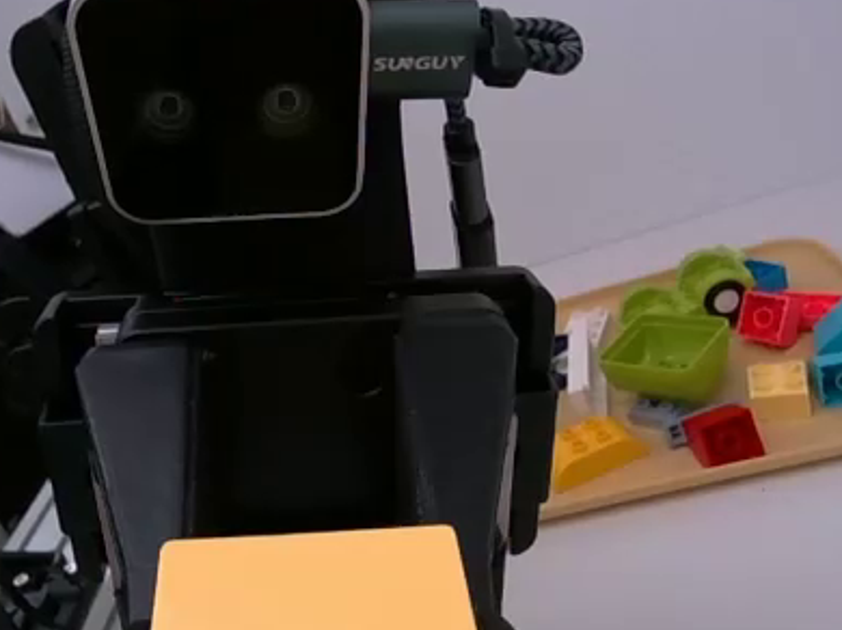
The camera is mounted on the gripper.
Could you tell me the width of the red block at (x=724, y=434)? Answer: Approximately 0.037 m
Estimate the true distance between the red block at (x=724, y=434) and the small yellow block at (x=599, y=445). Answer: Approximately 0.072 m
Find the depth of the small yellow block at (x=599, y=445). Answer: Approximately 0.522 m
